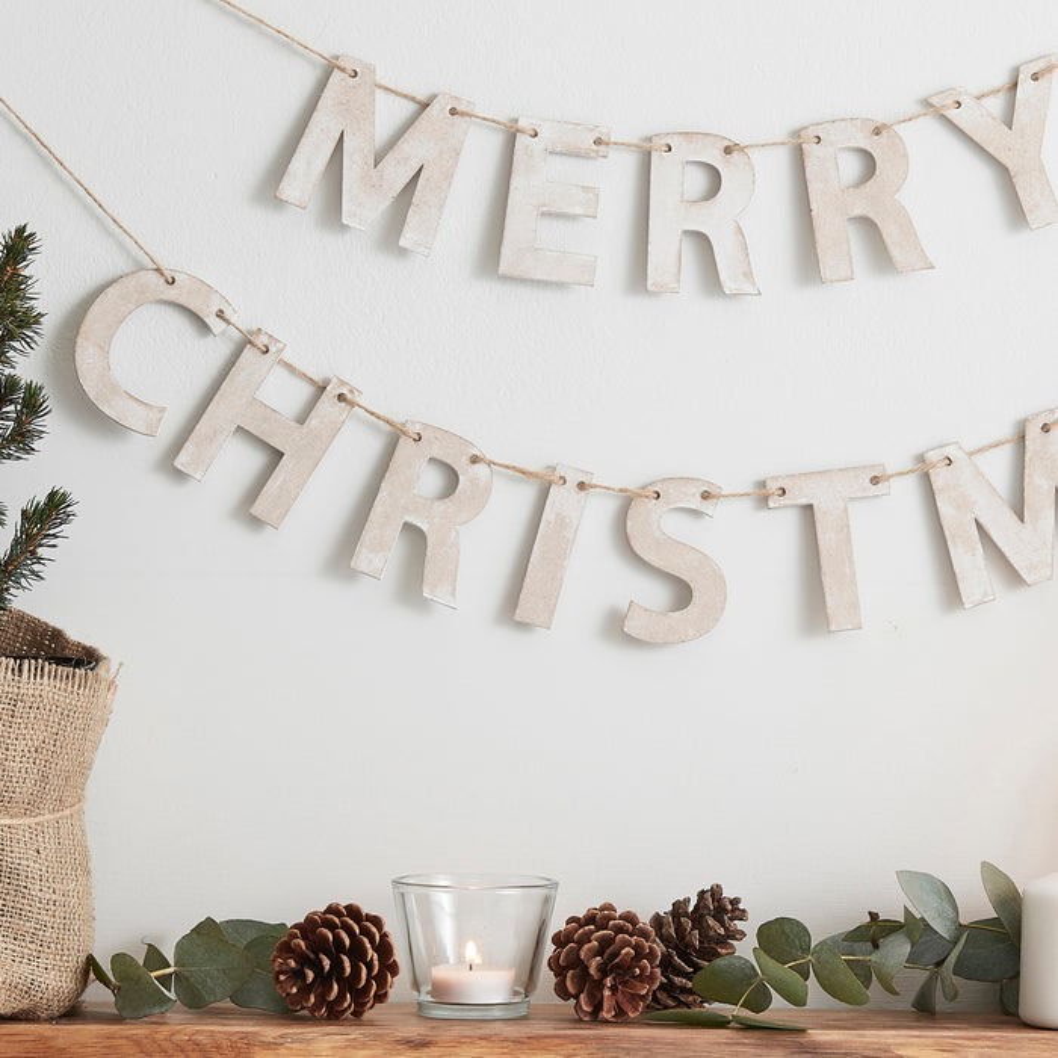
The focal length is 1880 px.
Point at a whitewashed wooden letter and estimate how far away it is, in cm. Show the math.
Pixel: (389, 173)
Endpoints: (306, 130), (451, 180)
Size in the image = sqrt((451 - 306)^2 + (180 - 130)^2) = 153 px
Actual size: about 7.8 cm
Depth = focal length * actual size / size in the image = 1880 * 7.8 / 153 = 95.8 cm
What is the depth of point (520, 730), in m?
0.951
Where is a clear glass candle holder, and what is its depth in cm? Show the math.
Pixel: (473, 940)
Endpoints: (401, 933), (544, 946)
Size in the image = sqrt((544 - 401)^2 + (946 - 933)^2) = 144 px
Actual size: about 6.7 cm
Depth = focal length * actual size / size in the image = 1880 * 6.7 / 144 = 87.5 cm
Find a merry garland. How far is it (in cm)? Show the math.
Pixel: (668, 177)
Endpoints: (287, 177), (1049, 183)
Size in the image = sqrt((1049 - 287)^2 + (183 - 177)^2) = 762 px
Actual size: about 38.9 cm
Depth = focal length * actual size / size in the image = 1880 * 38.9 / 762 = 96.0 cm
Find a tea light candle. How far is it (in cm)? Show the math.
Pixel: (472, 981)
Endpoints: (431, 981), (513, 981)
Size in the image = 513 - 431 = 82 px
Actual size: about 3.7 cm
Depth = focal length * actual size / size in the image = 1880 * 3.7 / 82 = 84.8 cm
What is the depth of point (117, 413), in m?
0.929
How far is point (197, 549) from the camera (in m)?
0.944
